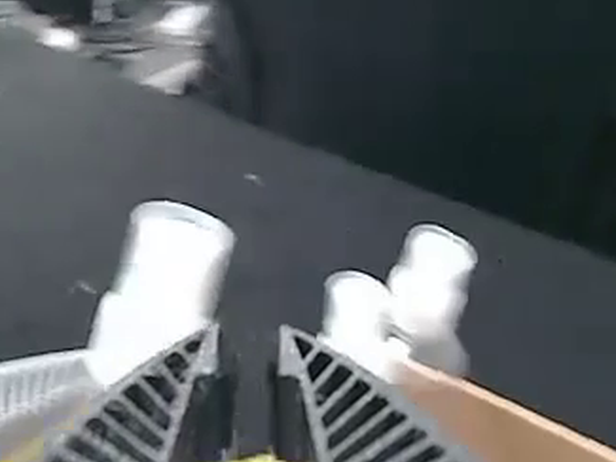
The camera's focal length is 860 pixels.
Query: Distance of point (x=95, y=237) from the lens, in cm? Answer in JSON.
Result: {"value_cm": 51.6}
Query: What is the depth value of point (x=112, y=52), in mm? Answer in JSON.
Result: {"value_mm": 2212}
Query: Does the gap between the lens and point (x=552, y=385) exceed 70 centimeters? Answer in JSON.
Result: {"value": false}
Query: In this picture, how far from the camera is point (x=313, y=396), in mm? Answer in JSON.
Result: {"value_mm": 115}
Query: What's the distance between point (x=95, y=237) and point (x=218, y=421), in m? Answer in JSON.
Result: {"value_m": 0.404}
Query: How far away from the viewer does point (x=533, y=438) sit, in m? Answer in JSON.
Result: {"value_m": 0.357}
